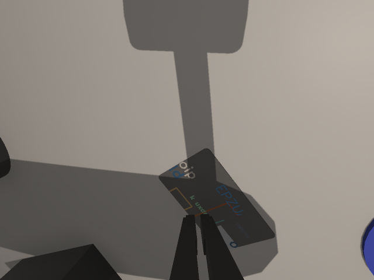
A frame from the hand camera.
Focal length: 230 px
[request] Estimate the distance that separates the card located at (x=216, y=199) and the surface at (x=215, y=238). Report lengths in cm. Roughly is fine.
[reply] ~3 centimeters
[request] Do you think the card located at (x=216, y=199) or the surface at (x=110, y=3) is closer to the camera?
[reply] the surface at (x=110, y=3)
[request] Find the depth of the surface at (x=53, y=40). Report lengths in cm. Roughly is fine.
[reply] ~17 centimeters
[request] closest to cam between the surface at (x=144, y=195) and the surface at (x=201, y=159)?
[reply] the surface at (x=201, y=159)
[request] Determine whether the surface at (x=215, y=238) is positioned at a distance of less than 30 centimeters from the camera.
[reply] yes
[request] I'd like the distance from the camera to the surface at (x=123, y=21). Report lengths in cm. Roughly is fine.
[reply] ~14 centimeters
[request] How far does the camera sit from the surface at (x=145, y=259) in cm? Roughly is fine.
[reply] ~24 centimeters
